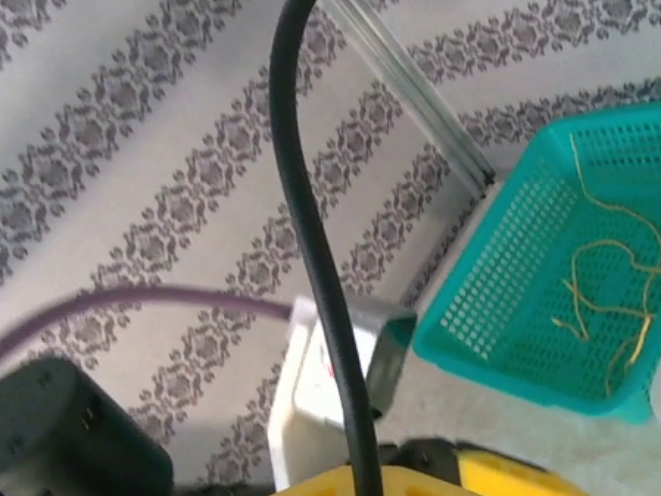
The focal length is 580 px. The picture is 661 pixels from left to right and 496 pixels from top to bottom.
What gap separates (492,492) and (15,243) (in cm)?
58.8

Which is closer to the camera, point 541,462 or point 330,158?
point 541,462

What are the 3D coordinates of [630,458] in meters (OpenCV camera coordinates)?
(0.268, 0.188, 0.492)

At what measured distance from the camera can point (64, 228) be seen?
2.166ft

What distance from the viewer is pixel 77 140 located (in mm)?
661

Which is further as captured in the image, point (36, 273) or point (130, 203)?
point (130, 203)

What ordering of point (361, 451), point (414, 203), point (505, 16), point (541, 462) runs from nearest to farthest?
point (361, 451)
point (541, 462)
point (505, 16)
point (414, 203)

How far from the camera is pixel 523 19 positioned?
680mm

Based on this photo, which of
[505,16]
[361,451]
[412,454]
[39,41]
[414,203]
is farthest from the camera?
[414,203]

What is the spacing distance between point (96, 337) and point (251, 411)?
0.760 feet

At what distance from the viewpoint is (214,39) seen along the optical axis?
2.411ft

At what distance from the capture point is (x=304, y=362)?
18.7 centimetres

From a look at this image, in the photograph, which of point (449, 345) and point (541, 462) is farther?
point (449, 345)

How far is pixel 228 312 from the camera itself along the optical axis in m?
0.770

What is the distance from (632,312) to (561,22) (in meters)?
0.333

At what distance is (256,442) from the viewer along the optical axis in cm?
80.3

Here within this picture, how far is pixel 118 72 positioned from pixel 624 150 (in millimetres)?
589

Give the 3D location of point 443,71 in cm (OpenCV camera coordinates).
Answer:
(16.3, -25.2, 83.5)

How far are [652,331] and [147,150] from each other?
56.8cm

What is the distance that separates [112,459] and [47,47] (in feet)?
1.896

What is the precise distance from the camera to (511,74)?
0.763 metres

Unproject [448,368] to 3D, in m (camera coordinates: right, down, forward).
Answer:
(0.119, 0.122, 0.574)

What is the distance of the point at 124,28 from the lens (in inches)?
26.73
